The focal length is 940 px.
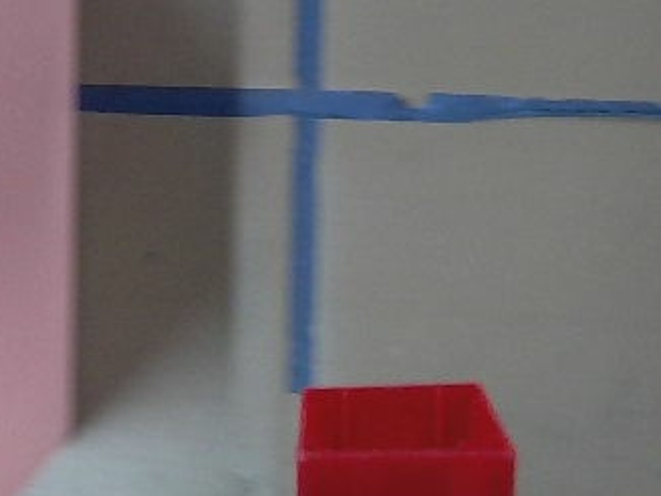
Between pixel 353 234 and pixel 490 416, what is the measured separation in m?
0.18

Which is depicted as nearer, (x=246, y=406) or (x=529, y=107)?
(x=529, y=107)

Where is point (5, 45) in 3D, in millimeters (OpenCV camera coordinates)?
(-93, -58, 266)

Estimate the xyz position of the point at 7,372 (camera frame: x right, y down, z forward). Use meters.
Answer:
(-0.096, 0.037, 0.279)

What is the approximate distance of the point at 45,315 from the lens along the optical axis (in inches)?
12.24

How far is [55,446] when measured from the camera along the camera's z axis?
12.85 inches

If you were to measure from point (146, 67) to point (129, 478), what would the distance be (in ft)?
0.49

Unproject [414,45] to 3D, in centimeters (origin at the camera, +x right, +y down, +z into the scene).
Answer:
(2.8, -6.9, 31.8)

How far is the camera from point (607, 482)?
0.32 m

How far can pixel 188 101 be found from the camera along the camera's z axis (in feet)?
1.08

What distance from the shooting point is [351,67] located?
12.64 inches

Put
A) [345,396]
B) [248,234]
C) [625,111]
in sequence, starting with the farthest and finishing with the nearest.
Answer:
[248,234] > [625,111] > [345,396]

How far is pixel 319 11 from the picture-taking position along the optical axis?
1.051 ft

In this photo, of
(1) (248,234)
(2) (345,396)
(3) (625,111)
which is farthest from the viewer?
(1) (248,234)

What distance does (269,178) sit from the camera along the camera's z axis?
32.9 cm

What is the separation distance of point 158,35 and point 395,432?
21.3 cm

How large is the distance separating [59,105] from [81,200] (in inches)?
1.51

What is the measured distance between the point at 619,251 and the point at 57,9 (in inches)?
8.02

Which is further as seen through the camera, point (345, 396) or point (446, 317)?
point (446, 317)

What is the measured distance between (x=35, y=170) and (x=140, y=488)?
12.8 centimetres

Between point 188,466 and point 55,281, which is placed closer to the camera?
point 55,281

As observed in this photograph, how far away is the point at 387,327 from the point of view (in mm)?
329

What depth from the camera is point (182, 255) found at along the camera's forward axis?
336mm
